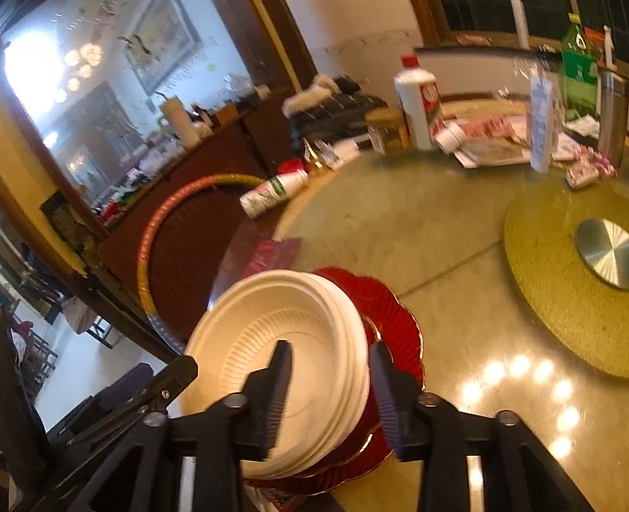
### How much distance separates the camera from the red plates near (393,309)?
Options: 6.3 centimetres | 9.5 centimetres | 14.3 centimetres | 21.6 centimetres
21.6 centimetres

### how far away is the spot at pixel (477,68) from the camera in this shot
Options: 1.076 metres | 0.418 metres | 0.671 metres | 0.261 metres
1.076 metres

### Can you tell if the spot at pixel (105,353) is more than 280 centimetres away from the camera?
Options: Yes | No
No

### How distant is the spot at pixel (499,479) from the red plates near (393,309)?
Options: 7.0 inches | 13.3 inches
7.0 inches

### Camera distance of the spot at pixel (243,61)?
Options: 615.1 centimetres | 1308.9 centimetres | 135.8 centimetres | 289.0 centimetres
135.8 centimetres

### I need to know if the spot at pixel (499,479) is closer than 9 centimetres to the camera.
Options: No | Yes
Yes

